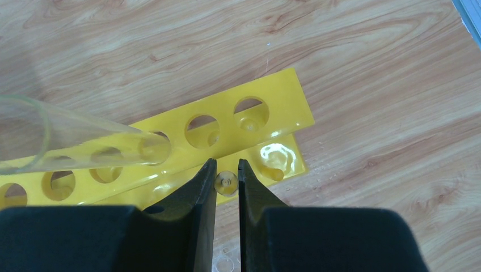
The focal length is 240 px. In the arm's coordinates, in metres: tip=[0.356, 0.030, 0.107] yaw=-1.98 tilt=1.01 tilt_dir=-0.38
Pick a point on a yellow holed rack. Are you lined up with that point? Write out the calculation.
Yellow holed rack: pixel (227, 127)
Where the gripper would land if it went straight down: (237, 167)
Gap right in the picture ≈ -0.001 m
Gap up in the picture ≈ 0.025 m
Picture right, in the arm's axes = (cos(yaw), sin(yaw)) = (cos(-1.98), sin(-1.98)) = (-0.398, -0.917)
Picture up, in the arm's axes = (-sin(yaw), cos(yaw)) = (0.917, -0.398)
Move = gap right * picture right + gap up * picture up = -0.001 * (-0.398, -0.917) + 0.025 * (0.917, -0.398) = (0.023, -0.009) m
New position = tip + move = (0.356, 0.030) + (0.023, -0.009) = (0.379, 0.021) m
Distance to move = sqrt(0.023^2 + (-0.009)^2) = 0.025 m
Lined up (within 0.02 m)? 0.025 >= 0.02, so no
